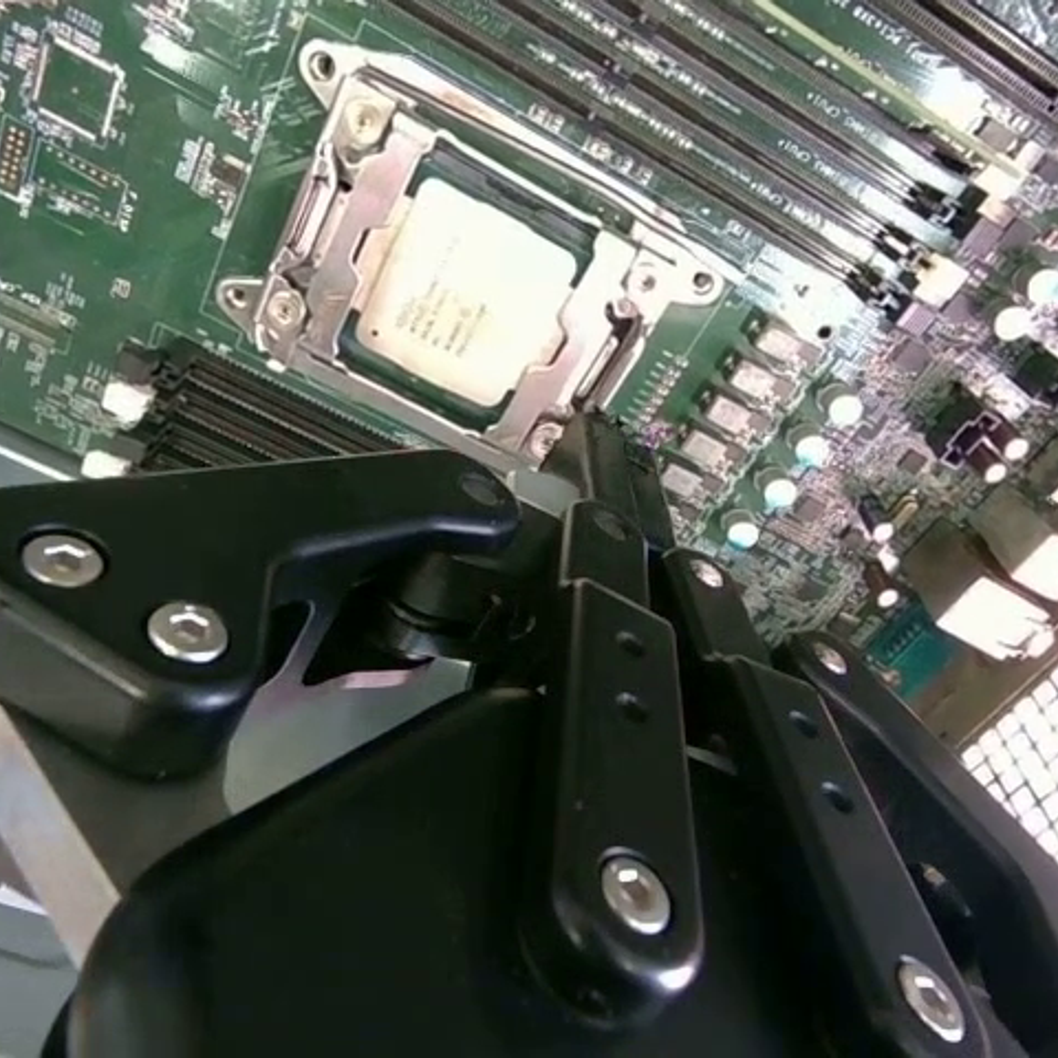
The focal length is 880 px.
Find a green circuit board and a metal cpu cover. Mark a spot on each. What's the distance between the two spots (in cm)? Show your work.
Green circuit board: pixel (126, 144), depth: about 19.0 cm
Metal cpu cover: pixel (395, 263), depth: about 19.3 cm
Difference across the image: about 6.4 cm
Depth difference = 19.3 - 19.0 = 0.3 cm
Distance = sqrt(difference across the image^2 + depth difference^2) = sqrt(6.4^2 + 0.3^2) = 6.4 cm
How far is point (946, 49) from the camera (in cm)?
17.4
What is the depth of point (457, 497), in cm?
10.8
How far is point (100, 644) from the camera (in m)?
0.067
